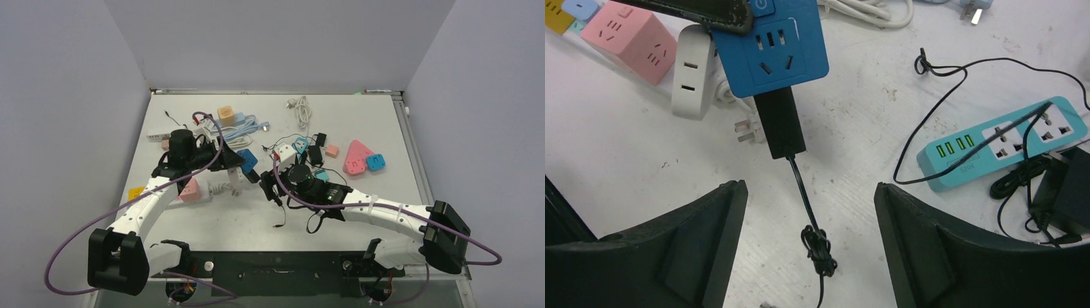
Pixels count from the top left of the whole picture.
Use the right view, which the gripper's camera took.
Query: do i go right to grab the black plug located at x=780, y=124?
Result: No
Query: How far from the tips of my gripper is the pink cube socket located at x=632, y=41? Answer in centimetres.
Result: 25.8 cm
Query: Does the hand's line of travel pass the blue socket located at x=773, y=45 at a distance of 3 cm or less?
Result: No
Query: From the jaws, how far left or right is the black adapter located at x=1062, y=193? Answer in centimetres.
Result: Right 23.0 cm
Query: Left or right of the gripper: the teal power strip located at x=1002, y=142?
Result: Right
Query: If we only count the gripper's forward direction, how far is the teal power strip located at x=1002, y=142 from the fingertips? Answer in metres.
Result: 0.104 m
